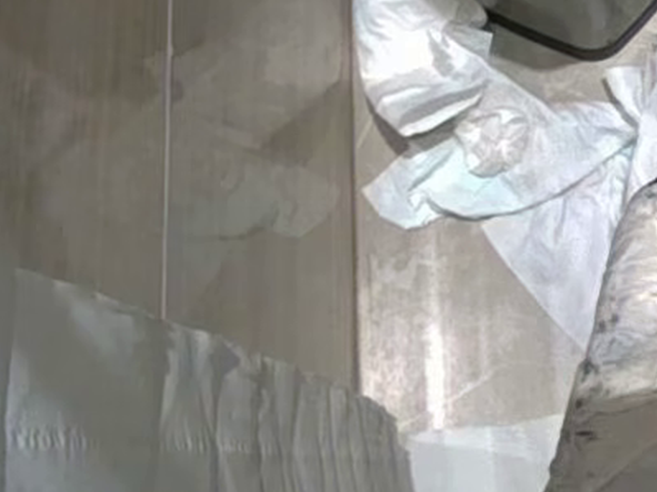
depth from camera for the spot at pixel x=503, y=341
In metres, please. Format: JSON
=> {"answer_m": 0.693}
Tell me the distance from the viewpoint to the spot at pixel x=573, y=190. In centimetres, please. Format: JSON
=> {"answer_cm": 69.9}
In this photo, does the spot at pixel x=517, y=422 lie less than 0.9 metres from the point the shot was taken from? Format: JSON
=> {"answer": true}
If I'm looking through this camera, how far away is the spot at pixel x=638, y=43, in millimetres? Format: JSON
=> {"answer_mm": 722}
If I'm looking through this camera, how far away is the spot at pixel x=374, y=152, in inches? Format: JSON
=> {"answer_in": 29.4}
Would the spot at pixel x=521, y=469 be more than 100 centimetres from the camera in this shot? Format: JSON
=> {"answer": false}
